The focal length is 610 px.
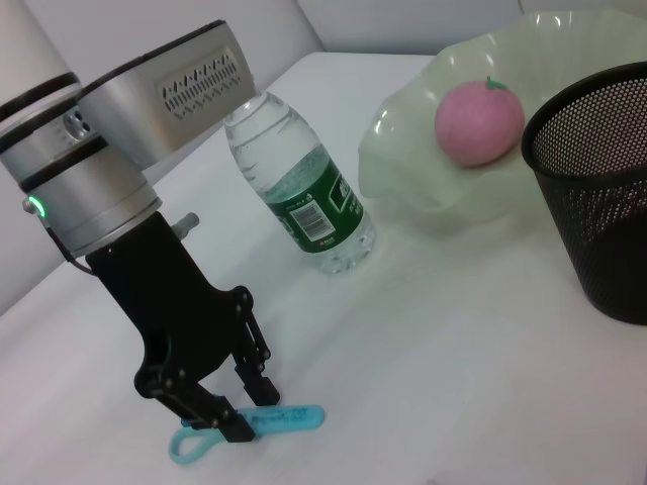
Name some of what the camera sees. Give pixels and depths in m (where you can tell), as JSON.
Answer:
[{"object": "green fruit plate", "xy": [404, 172], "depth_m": 0.489}, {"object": "black mesh pen holder", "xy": [596, 202]}, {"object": "bottle", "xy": [304, 186], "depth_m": 0.427}, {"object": "blue scissors", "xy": [274, 420], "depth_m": 0.391}, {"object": "pink peach", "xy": [480, 123], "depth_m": 0.444}]

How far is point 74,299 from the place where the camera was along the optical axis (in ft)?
2.301

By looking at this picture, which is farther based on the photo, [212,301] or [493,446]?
[212,301]

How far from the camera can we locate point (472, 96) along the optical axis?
0.452 meters

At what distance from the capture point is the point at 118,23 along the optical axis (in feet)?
2.555

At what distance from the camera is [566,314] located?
342 mm

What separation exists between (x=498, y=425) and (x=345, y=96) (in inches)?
19.20

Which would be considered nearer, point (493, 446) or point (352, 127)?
point (493, 446)

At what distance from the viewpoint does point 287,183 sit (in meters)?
0.425

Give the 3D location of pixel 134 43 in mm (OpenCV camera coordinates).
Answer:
(-251, -258, 795)

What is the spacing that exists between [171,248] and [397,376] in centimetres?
15.5

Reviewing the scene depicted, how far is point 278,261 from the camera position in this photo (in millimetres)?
538

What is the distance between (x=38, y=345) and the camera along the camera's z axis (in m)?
0.666

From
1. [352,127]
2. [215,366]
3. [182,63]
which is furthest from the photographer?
[352,127]

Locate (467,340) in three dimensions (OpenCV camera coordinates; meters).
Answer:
(0.082, 0.057, 0.365)

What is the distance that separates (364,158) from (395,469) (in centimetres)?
24.0

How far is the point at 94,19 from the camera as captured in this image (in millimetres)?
764

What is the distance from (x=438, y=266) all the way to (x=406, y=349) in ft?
0.231
